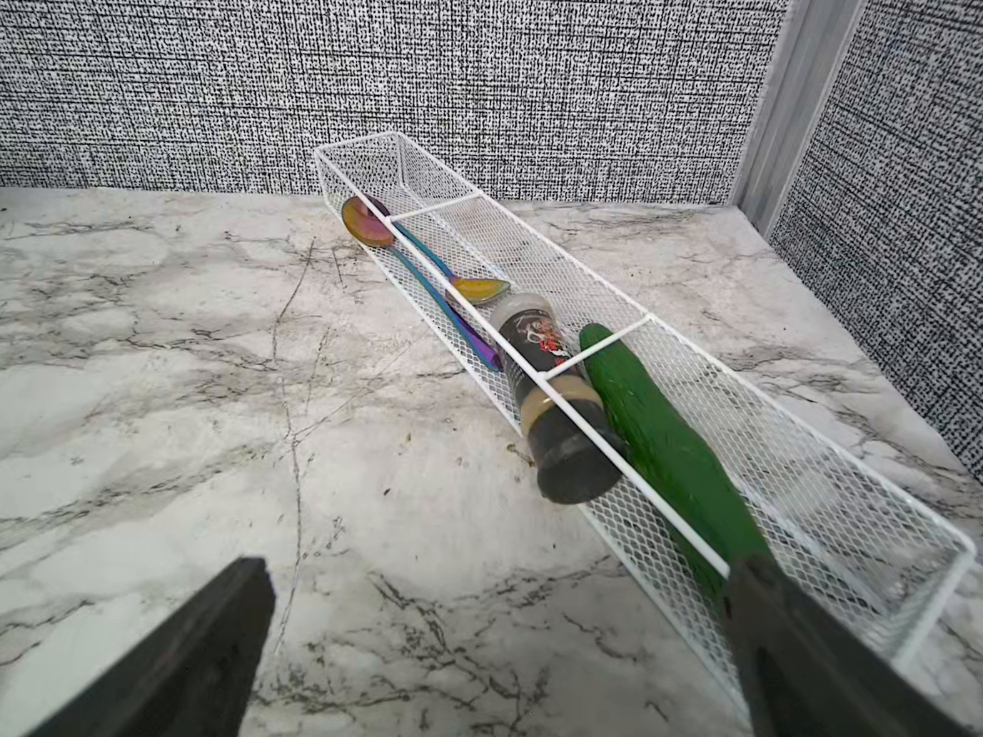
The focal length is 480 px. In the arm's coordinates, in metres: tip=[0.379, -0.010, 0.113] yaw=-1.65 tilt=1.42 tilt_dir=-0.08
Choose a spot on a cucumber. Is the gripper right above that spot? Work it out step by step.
Cucumber: pixel (675, 460)
Going straight down, the gripper lands: below the picture
Offset right in the picture ≈ 0.076 m
Offset up in the picture ≈ 0.086 m
Picture right, in the arm's axes = (cos(yaw), sin(yaw)) = (cos(-1.65), sin(-1.65)) = (-0.079, -0.997)
Picture up, in the arm's axes = (-sin(yaw), cos(yaw)) = (0.997, -0.079)
Move = offset right × picture right + offset up × picture up = 0.076 × (-0.079, -0.997) + 0.086 × (0.997, -0.079) = (0.080, -0.083) m
New position = tip + move = (0.379, -0.010) + (0.080, -0.083) = (0.459, -0.093) m
Length of the move = √(0.080² + (-0.083)²) = 0.115 m
Lined up (within 0.02 m)? 0.115 ≥ 0.02, so no
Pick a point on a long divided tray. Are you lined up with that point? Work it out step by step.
Long divided tray: pixel (861, 543)
Going straight down, the gripper lands: below the picture
Offset right in the picture ≈ 0.158 m
Offset up in the picture ≈ 0.069 m
Picture right, in the arm's axes = (cos(yaw), sin(yaw)) = (cos(-1.65), sin(-1.65)) = (-0.079, -0.997)
Picture up, in the arm's axes = (-sin(yaw), cos(yaw)) = (0.997, -0.079)
Move = offset right × picture right + offset up × picture up = 0.158 × (-0.079, -0.997) + 0.069 × (0.997, -0.079) = (0.056, -0.163) m
New position = tip + move = (0.379, -0.010) + (0.056, -0.163) = (0.435, -0.173) m
Length of the move = √(0.056² + (-0.163)²) = 0.172 m
Lined up (within 0.02 m)? 0.172 ≥ 0.02, so no
